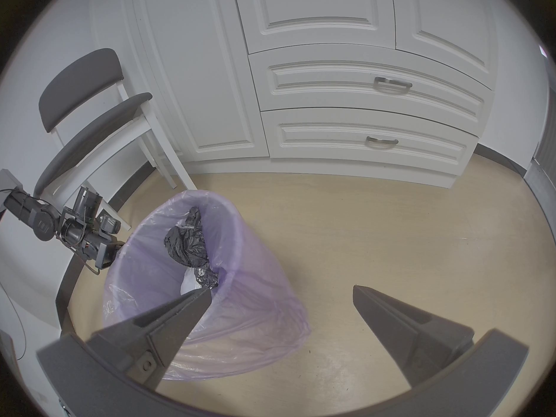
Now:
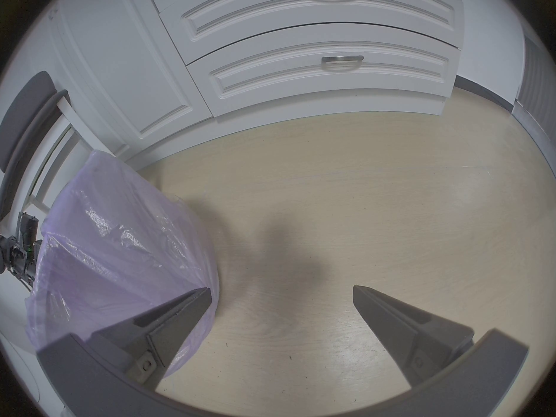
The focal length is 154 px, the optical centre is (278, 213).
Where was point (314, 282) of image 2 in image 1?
[333, 303]
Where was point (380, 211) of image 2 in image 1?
[383, 264]
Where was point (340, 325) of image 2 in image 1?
[345, 333]
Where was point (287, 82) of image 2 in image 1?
[336, 148]
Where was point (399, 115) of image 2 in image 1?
[415, 186]
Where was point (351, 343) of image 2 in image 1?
[350, 346]
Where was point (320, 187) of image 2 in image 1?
[345, 239]
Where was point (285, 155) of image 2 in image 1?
[323, 207]
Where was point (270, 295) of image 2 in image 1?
[302, 307]
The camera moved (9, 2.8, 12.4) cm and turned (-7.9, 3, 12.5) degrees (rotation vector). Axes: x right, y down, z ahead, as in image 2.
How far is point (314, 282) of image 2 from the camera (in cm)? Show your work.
Same point in image 1: (333, 303)
Lens distortion: too large to triangulate
Depth by eye ≈ 21.3 cm
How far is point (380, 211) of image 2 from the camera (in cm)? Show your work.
Same point in image 1: (383, 264)
Lens distortion: too large to triangulate
Depth by eye ≈ 23.8 cm
